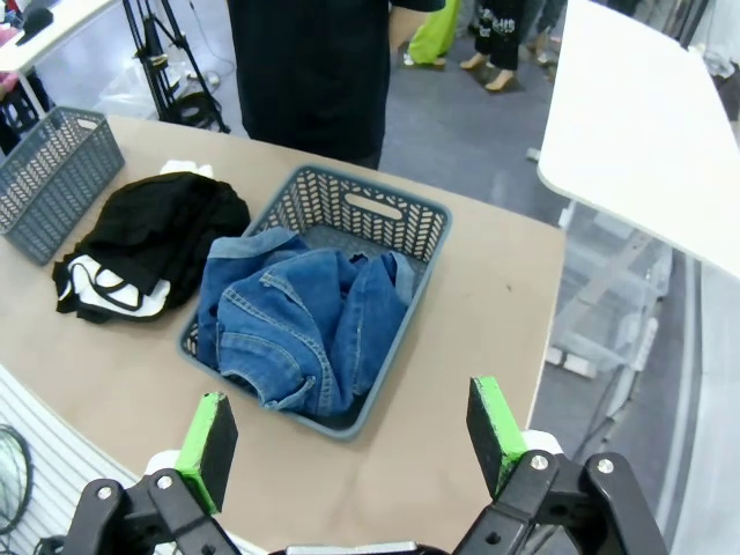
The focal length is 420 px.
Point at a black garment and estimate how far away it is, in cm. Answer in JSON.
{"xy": [312, 57], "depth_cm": 65.3}
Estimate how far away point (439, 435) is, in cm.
50.0
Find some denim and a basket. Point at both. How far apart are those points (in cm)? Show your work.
Denim: at (296, 320), depth ≈ 42.1 cm
Basket: at (67, 158), depth ≈ 58.7 cm
Difference across the image ≈ 53.3 cm
Depth difference = 58.7 − 42.1 = 16.6 cm
Distance = √(difference across the image² + depth difference²) = √(53.3² + 16.6²) = 55.8 cm
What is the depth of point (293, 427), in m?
0.505
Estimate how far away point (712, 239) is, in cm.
66.2
